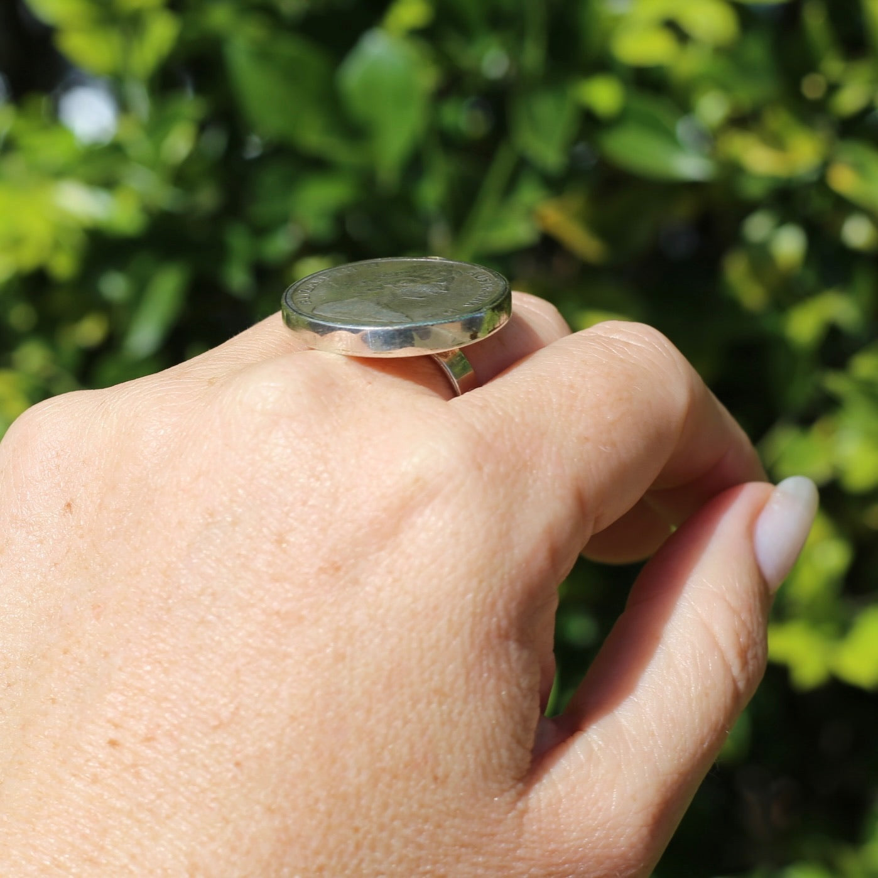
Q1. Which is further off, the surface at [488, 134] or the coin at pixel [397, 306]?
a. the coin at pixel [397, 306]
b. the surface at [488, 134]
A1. b.

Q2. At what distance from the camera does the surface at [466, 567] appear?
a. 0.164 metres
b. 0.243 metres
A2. a.

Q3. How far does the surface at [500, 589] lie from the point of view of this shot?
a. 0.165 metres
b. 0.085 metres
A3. a.

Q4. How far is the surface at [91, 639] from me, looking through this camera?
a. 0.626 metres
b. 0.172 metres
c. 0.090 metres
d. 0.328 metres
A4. b.

